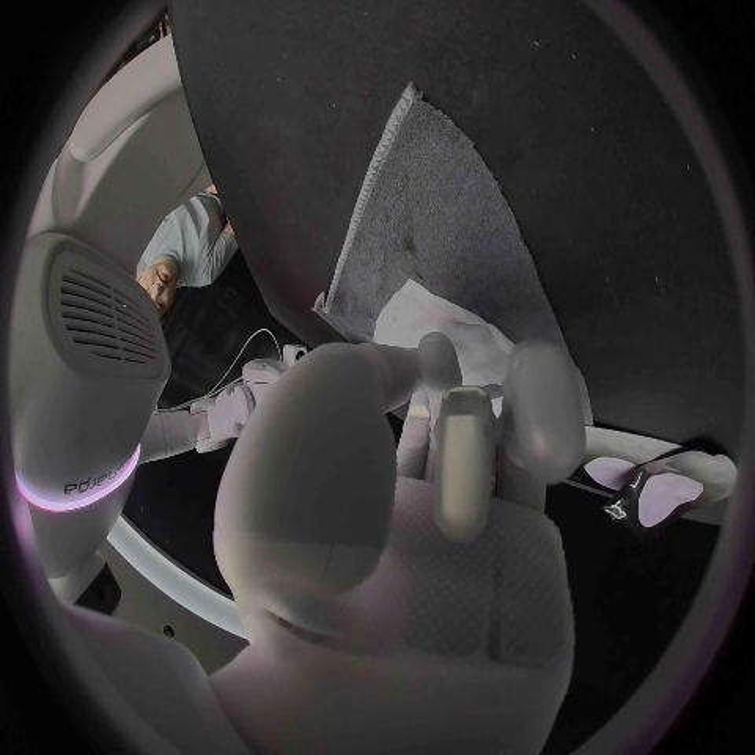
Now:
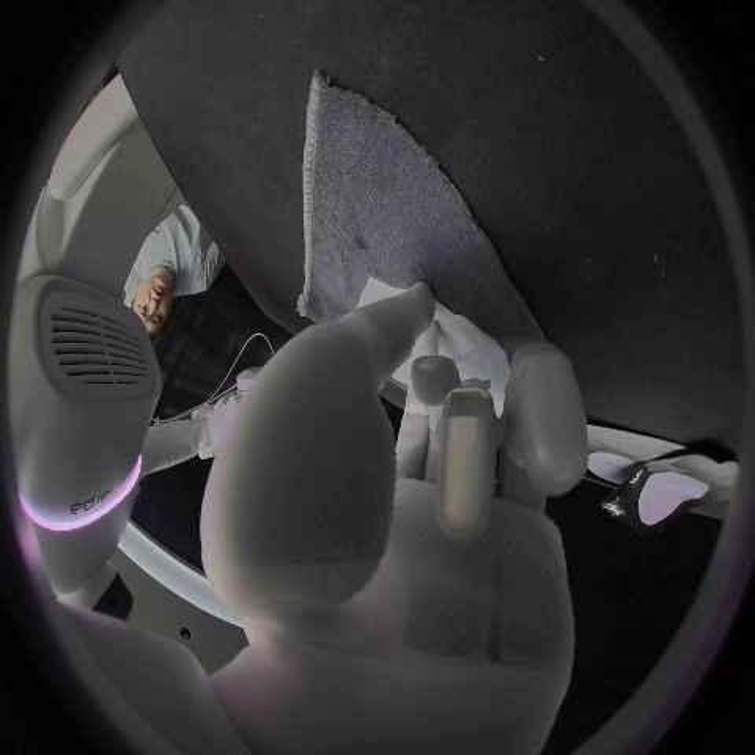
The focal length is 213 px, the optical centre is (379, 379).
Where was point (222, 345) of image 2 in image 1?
[222, 342]
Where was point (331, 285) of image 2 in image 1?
[361, 284]
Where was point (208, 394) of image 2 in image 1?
[205, 389]
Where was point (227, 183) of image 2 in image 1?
[270, 168]
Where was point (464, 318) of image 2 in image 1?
[493, 326]
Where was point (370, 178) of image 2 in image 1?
[436, 188]
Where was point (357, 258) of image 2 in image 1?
[400, 259]
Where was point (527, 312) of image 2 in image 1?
[553, 320]
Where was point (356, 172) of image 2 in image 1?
[424, 179]
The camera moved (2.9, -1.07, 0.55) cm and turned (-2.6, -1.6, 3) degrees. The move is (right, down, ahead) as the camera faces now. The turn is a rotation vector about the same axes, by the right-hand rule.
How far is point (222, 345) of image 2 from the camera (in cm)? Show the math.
In image 1: (222, 342)
Lens distortion: too large to triangulate
Depth by eye ≈ 108.1 cm
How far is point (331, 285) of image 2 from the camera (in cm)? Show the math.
In image 1: (361, 284)
Lens distortion: too large to triangulate
Depth by eye ≈ 17.8 cm
